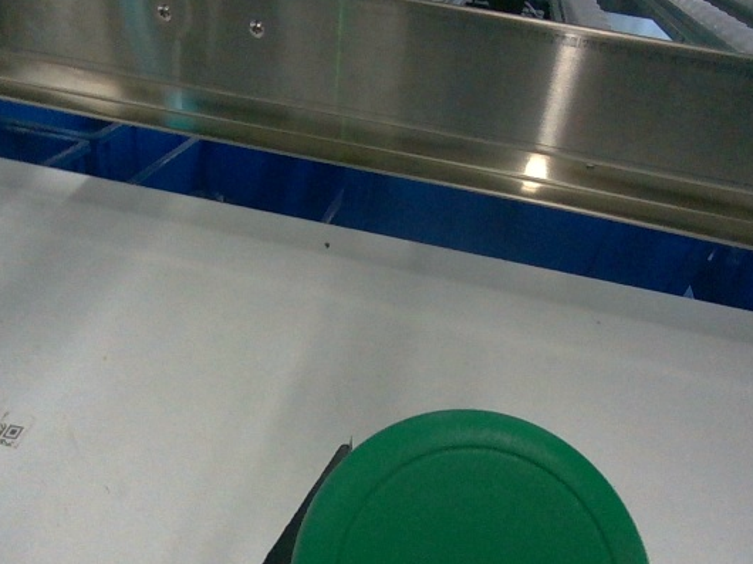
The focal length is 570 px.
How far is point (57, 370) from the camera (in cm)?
33.9
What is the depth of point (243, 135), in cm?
36.5
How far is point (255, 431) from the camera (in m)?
0.321
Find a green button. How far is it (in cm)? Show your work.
Position in the image: (473, 546)
Edge pixels: (297, 537), (640, 537)
Size in pixels = 640 - 297 = 343 px
Physical size ~ 4.0 cm
Depth = focal length * physical size / size in pixels = 570 * 4.0 / 343 = 6.6 cm
